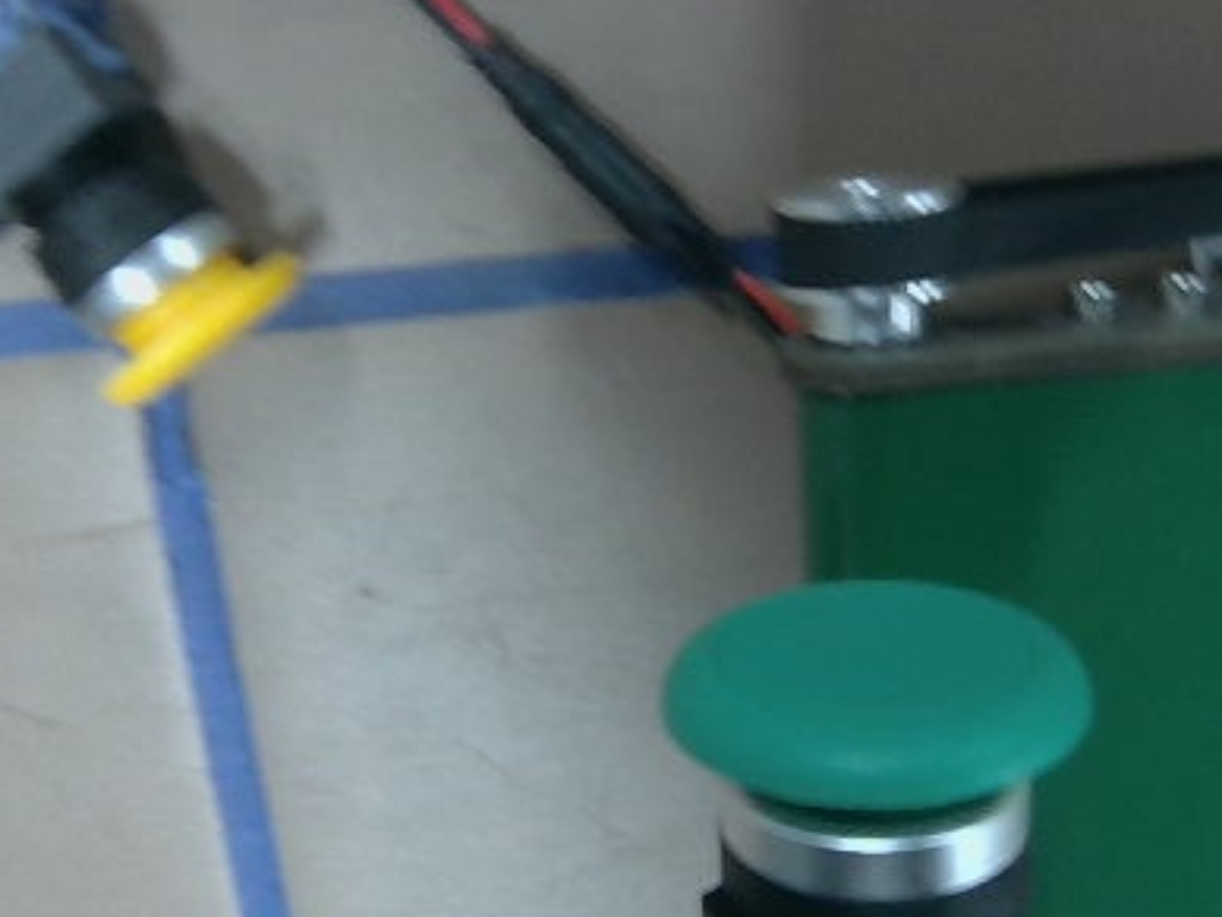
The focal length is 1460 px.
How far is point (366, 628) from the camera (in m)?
0.289
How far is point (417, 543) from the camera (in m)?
0.284
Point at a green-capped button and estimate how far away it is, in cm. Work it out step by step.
Location: (842, 694)
Opposite edges: (666, 694), (1091, 694)
Size in the image = 1091 - 666 = 425 px
Physical size ≈ 3.8 cm
Distance from the camera = focal length * physical size / size in the image = 1460 * 3.8 / 425 = 13.1 cm
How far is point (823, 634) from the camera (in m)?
0.135
